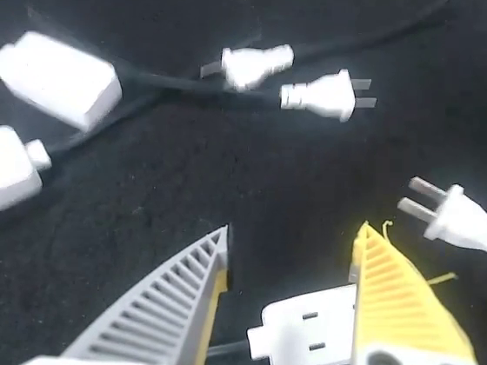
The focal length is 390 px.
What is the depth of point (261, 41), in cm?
23.3
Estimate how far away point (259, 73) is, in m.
0.21
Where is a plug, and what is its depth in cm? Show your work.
Pixel: (329, 97)
Opposite edges: (321, 77), (332, 116)
Size in the image = sqrt((332 - 321)^2 + (116 - 77)^2) = 41 px
True size: about 2.3 cm
Distance from the camera = focal length * true size / size in the image = 390 * 2.3 / 41 = 21.9 cm
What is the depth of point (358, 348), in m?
0.07
